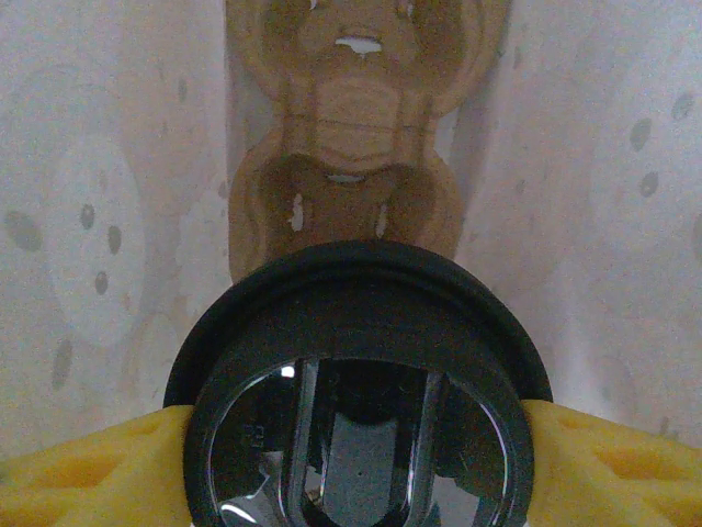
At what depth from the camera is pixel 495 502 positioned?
0.081m

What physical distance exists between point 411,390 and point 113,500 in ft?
0.162

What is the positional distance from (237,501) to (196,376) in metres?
0.027

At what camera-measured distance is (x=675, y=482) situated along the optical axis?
0.061 meters

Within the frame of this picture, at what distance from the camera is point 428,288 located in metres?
0.091

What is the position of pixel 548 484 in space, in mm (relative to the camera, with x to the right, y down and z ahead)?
(35, 39, 76)

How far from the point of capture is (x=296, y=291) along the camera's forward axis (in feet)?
0.299

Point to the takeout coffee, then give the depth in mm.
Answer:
(357, 363), 77 mm

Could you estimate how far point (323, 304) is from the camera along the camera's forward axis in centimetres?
8.4

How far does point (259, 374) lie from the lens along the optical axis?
0.247 ft

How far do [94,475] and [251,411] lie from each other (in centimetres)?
2.7

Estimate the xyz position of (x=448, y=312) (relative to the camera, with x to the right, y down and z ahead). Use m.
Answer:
(0.020, 0.010, 0.090)

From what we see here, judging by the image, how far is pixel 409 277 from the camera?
0.298 feet

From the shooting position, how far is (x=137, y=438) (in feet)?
0.250

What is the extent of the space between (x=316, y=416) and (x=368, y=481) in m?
0.017
